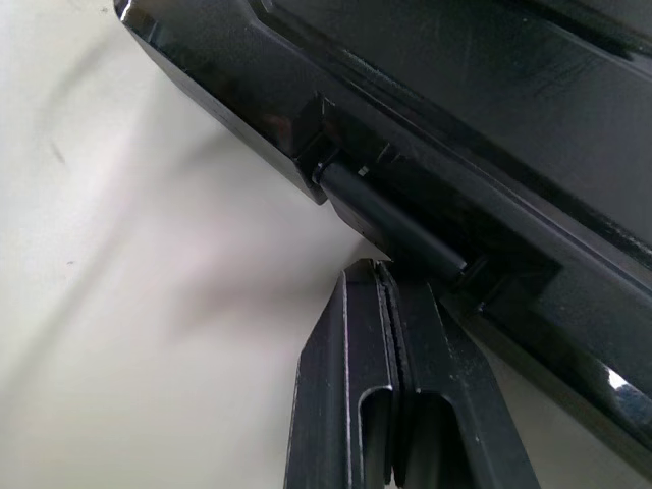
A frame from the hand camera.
What's the distance from my viewpoint to the spot at pixel (x=379, y=33) (mm)? Roughly is fine.
Answer: About 70 mm.
what depth is the spot at pixel (x=70, y=94) at
Answer in mm. Roughly is fine.
Answer: Approximately 122 mm.
How far is the hinge pin seen at (x=392, y=219) from me, looking through this camera (mm)? Roughly is fine.
Answer: It's 73 mm away.
distance from camera to the spot at pixel (x=393, y=217) (mm)? Roughly is fine.
Answer: Around 73 mm.
